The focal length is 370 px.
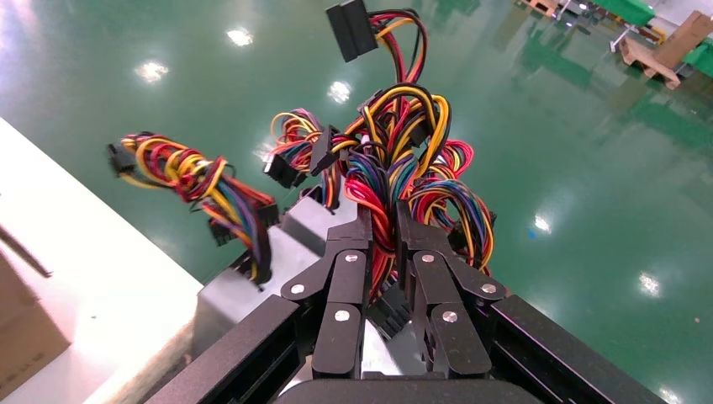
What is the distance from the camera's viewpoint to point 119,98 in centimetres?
159.9

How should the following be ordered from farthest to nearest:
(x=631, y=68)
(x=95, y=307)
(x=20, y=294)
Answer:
(x=631, y=68)
(x=95, y=307)
(x=20, y=294)

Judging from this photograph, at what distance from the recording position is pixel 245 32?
7.477 feet

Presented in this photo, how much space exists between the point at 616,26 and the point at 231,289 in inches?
218.85

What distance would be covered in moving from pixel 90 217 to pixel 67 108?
1.234 meters

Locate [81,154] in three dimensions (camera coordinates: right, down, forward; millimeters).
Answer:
(-1044, -195, 1368)

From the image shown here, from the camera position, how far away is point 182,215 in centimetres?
135.4

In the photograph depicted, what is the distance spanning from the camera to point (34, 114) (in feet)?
4.593

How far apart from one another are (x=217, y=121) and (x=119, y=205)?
1.975ft

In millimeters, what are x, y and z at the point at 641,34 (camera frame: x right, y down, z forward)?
(3196, -1933, 4103)

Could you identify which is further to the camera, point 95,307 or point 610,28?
point 610,28

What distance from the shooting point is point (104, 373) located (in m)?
0.458

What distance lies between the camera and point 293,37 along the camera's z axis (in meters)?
2.441

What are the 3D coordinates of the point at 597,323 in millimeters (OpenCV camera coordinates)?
(1070, 527, 1632)

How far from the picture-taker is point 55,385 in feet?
1.426

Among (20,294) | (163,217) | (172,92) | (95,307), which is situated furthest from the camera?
(172,92)

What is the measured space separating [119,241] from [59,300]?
0.362ft

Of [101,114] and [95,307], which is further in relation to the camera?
[101,114]

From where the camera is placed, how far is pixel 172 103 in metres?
1.683

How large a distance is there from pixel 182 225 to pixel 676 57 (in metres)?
4.871

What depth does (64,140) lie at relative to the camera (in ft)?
4.522

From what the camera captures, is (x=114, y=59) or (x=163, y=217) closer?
(x=163, y=217)

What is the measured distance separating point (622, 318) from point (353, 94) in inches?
72.27
